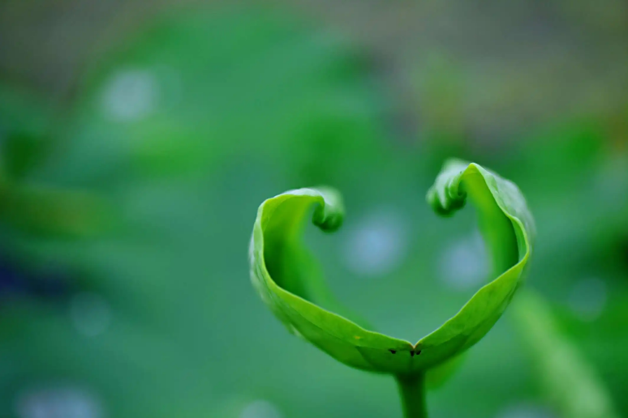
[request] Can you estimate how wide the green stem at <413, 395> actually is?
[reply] Maybe 0.3 in.
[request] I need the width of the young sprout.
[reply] Approximately 2.9 in.
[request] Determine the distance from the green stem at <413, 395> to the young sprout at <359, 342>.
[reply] It comes to 1.5 in.
